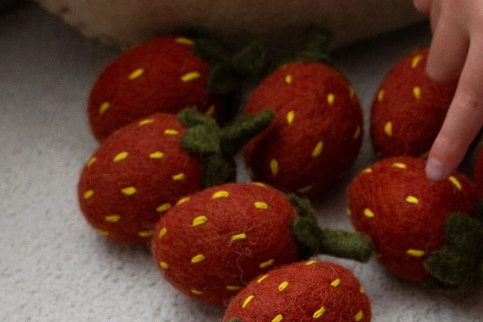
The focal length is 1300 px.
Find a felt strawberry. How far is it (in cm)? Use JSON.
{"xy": [242, 238], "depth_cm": 51.1}
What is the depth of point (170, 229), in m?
0.518
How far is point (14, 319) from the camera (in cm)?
55.4
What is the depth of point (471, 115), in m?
0.512
